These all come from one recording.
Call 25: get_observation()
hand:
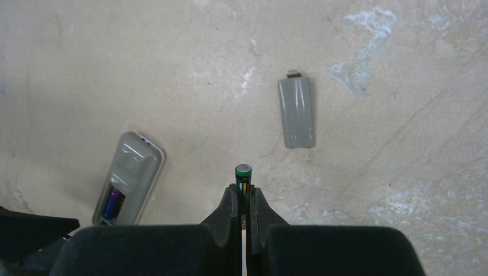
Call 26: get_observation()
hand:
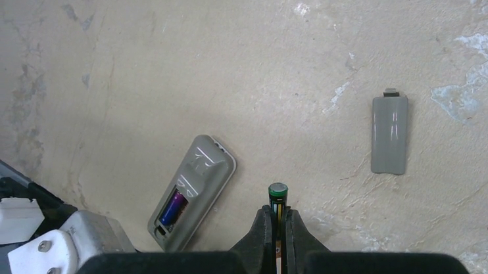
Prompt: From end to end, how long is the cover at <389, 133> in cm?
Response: 6.1

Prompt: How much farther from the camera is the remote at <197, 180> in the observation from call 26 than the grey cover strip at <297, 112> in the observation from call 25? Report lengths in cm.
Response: 7.3

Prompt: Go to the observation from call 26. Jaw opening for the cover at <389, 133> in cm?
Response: 2.4

